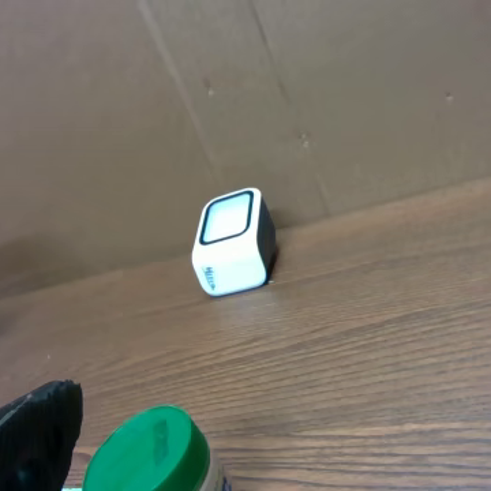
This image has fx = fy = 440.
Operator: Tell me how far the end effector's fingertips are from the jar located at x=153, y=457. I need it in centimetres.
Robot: approx 18.1 centimeters
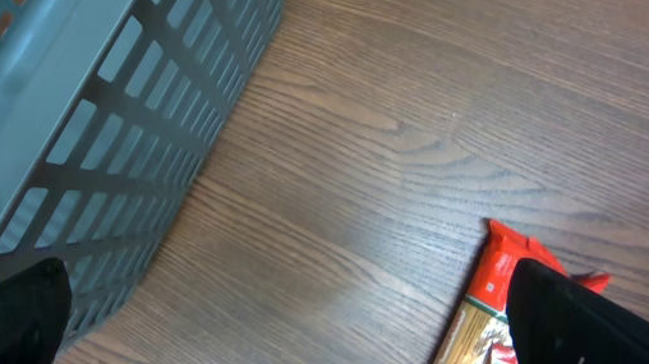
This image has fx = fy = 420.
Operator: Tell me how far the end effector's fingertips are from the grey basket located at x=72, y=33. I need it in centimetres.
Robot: approx 10.5 centimeters
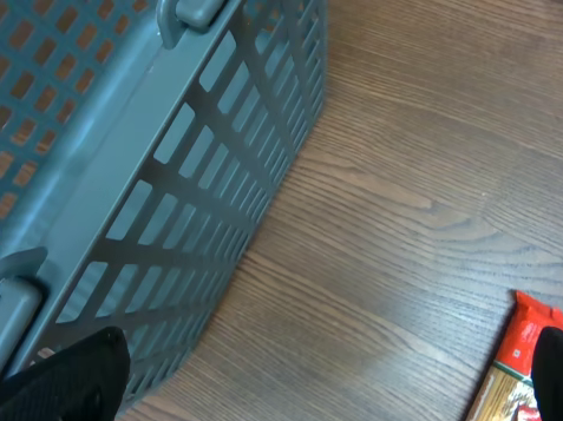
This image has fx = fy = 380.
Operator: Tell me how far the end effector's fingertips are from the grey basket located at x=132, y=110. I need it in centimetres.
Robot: approx 9.1 centimeters
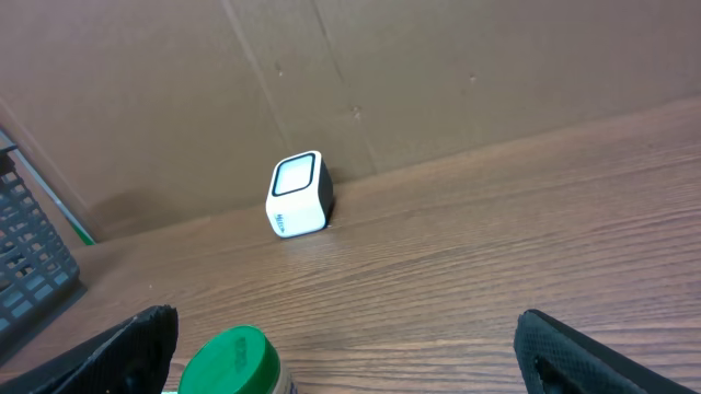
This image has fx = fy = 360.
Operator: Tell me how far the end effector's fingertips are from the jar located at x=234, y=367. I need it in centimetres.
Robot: approx 18.1 centimeters
